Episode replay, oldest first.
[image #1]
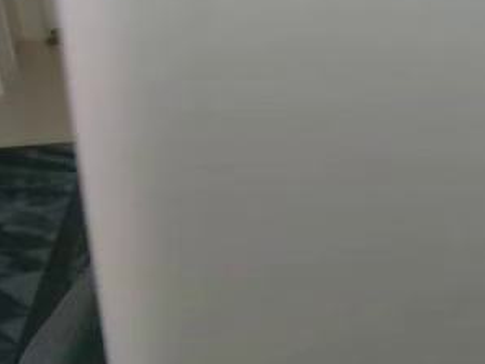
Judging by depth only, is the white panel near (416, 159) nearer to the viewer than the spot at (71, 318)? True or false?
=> True.
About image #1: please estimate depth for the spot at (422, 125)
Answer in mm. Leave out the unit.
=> 50
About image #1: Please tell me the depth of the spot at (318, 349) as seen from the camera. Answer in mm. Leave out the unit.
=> 61
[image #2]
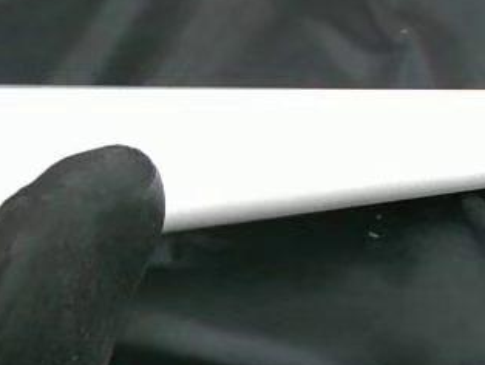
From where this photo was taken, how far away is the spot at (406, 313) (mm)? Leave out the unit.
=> 138
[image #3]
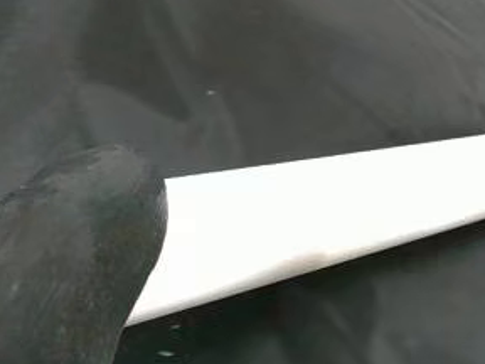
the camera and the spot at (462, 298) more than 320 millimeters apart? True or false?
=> False.
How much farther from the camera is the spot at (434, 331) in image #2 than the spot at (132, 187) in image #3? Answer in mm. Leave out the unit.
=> 50
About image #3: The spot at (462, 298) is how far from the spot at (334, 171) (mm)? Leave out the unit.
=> 53
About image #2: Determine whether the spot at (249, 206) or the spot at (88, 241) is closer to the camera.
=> spot at (88, 241)
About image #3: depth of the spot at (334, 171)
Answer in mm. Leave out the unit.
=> 184
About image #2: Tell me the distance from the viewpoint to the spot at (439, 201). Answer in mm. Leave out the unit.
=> 152
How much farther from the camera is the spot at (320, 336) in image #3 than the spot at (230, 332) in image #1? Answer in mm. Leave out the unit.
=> 107
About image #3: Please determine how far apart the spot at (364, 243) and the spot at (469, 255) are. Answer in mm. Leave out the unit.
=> 45
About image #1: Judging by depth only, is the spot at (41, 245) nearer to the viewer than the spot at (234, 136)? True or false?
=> False.
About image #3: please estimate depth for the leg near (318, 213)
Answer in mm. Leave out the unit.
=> 171
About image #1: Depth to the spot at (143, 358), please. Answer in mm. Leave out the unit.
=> 64
